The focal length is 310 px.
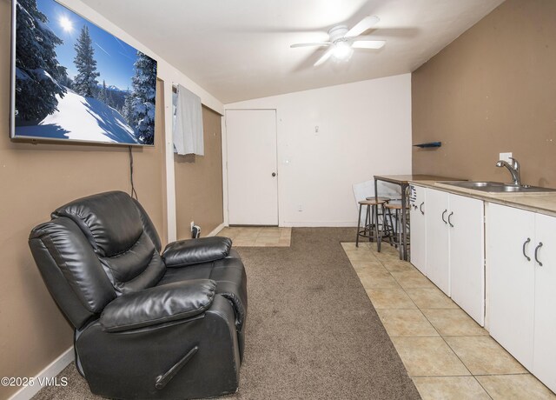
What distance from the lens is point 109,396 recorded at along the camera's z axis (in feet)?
4.80

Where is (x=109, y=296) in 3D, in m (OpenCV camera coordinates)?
(-0.79, 0.45, 1.46)

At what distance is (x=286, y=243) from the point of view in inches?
181

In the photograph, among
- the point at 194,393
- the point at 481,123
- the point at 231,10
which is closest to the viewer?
the point at 194,393

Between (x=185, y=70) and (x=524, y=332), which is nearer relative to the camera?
(x=524, y=332)

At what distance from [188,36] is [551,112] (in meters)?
2.90

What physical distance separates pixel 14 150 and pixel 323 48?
3006 mm

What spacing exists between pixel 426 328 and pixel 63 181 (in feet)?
8.26

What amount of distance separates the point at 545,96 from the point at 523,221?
1317mm

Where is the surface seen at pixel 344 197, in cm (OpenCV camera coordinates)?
(118, -4, 555)

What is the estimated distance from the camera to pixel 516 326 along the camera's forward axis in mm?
1746

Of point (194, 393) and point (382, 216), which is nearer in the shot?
point (194, 393)

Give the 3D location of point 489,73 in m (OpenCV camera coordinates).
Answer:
(2.04, -1.22, 3.00)

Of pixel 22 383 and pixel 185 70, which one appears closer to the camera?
pixel 22 383

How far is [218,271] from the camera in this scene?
201cm

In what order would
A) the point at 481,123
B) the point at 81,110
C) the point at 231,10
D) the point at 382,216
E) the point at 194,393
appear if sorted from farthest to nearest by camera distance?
the point at 382,216 > the point at 481,123 > the point at 231,10 > the point at 81,110 > the point at 194,393

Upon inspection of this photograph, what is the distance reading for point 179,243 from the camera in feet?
7.54

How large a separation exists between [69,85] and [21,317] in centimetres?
121

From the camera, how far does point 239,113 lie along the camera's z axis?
563cm

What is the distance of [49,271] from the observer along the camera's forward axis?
1.35 meters

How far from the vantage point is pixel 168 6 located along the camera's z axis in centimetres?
215

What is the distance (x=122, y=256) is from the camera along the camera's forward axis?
5.76ft

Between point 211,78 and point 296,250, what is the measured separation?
2.49m
